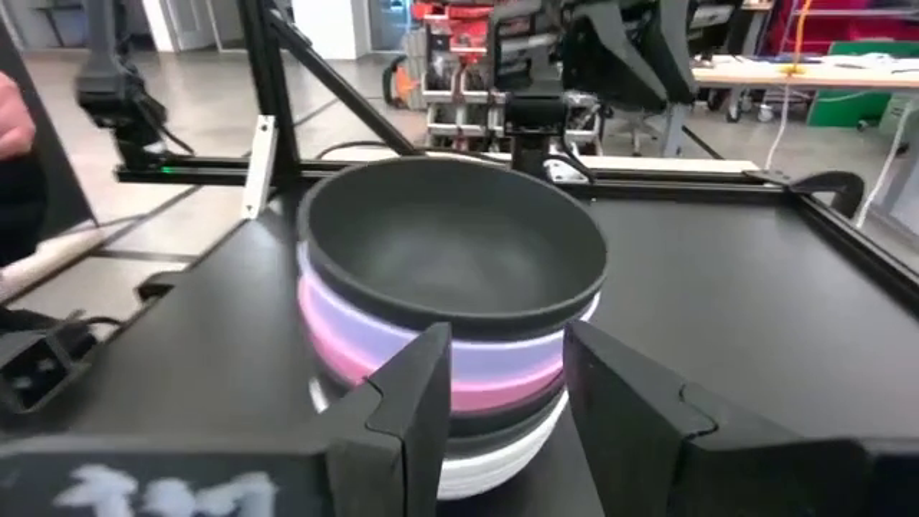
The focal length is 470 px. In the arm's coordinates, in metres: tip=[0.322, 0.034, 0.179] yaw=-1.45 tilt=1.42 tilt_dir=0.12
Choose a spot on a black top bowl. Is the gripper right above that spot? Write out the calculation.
Black top bowl: pixel (451, 241)
Where the gripper would land: below the picture
Offset right in the picture ~ -0.018 m
Offset up in the picture ~ 0.165 m
Picture right, in the arm's axes = (cos(yaw), sin(yaw)) = (cos(-1.45), sin(-1.45)) = (0.121, -0.993)
Picture up, in the arm's axes = (-sin(yaw), cos(yaw)) = (0.993, 0.121)
Move = offset right * picture right + offset up * picture up = -0.018 * (0.121, -0.993) + 0.165 * (0.993, 0.121) = (0.162, 0.038) m
New position = tip + move = (0.322, 0.034) + (0.162, 0.038) = (0.484, 0.072) m
Distance to move = sqrt(0.162**2 + 0.038**2) = 0.166 m
Lined up (within 0.02 m)? 0.166 >= 0.02, so no
